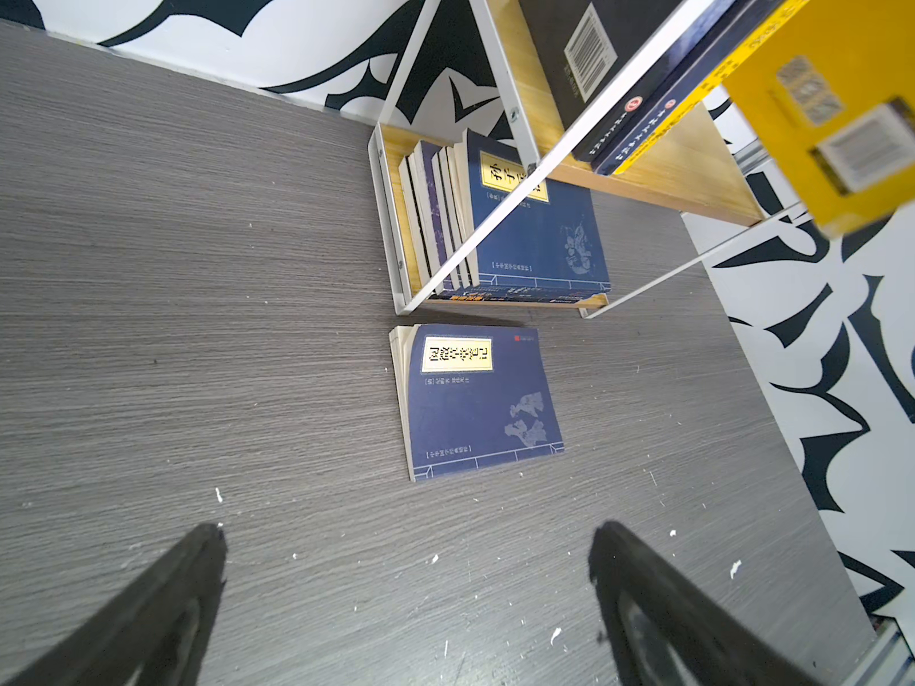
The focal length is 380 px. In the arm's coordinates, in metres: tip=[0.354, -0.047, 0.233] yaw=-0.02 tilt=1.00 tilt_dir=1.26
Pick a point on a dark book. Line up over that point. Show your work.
Dark book: at (740, 27)
Going straight down, the gripper lands at: (275, 544)
Offset right in the picture ~ 0.123 m
Offset up in the picture ~ 0.183 m
Picture right, in the arm's axes = (cos(yaw), sin(yaw)) = (cos(-0.02), sin(-0.02)) = (1.000, -0.020)
Picture up, in the arm's axes = (-sin(yaw), cos(yaw)) = (0.020, 1.000)
Move = offset right * picture right + offset up * picture up = 0.123 * (1.000, -0.020) + 0.183 * (0.020, 1.000) = (0.127, 0.181) m
Goal = tip + move = (0.354, -0.047) + (0.127, 0.181) = (0.481, 0.134) m
Length of the move = sqrt(0.127**2 + 0.181**2) = 0.221 m
Lined up already (within 0.02 m)? 0.221 >= 0.02, so no
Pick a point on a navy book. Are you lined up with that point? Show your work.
Navy book: at (477, 413)
Going straight down, the gripper lands at: (275, 544)
Offset right in the picture ~ 0.175 m
Offset up in the picture ~ 0.106 m
Picture right, in the arm's axes = (cos(yaw), sin(yaw)) = (cos(-0.02), sin(-0.02)) = (1.000, -0.020)
Picture up, in the arm's axes = (-sin(yaw), cos(yaw)) = (0.020, 1.000)
Move = offset right * picture right + offset up * picture up = 0.175 * (1.000, -0.020) + 0.106 * (0.020, 1.000) = (0.177, 0.102) m
Goal = tip + move = (0.354, -0.047) + (0.177, 0.102) = (0.531, 0.055) m
Length of the move = sqrt(0.177**2 + 0.102**2) = 0.204 m
Lined up (within 0.02 m)? 0.204 >= 0.02, so no
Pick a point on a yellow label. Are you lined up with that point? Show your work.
Yellow label: at (450, 353)
Going straight down, the gripper lands at: (275, 544)
Offset right in the picture ~ 0.137 m
Offset up in the picture ~ 0.151 m
Picture right, in the arm's axes = (cos(yaw), sin(yaw)) = (cos(-0.02), sin(-0.02)) = (1.000, -0.020)
Picture up, in the arm's axes = (-sin(yaw), cos(yaw)) = (0.020, 1.000)
Move = offset right * picture right + offset up * picture up = 0.137 * (1.000, -0.020) + 0.151 * (0.020, 1.000) = (0.140, 0.148) m
Goal = tip + move = (0.354, -0.047) + (0.140, 0.148) = (0.494, 0.101) m
Length of the move = sqrt(0.140**2 + 0.148**2) = 0.204 m
Lined up (within 0.02 m)? 0.204 >= 0.02, so no
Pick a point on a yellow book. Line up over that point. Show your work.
Yellow book: at (835, 94)
Going straight down, the gripper lands at: (275, 544)
Offset right in the picture ~ 0.223 m
Offset up in the picture ~ 0.202 m
Picture right, in the arm's axes = (cos(yaw), sin(yaw)) = (cos(-0.02), sin(-0.02)) = (1.000, -0.020)
Picture up, in the arm's axes = (-sin(yaw), cos(yaw)) = (0.020, 1.000)
Move = offset right * picture right + offset up * picture up = 0.223 * (1.000, -0.020) + 0.202 * (0.020, 1.000) = (0.227, 0.198) m
Goal = tip + move = (0.354, -0.047) + (0.227, 0.198) = (0.581, 0.151) m
Length of the move = sqrt(0.227**2 + 0.198**2) = 0.301 m
Lined up already (within 0.02 m)? 0.301 >= 0.02, so no
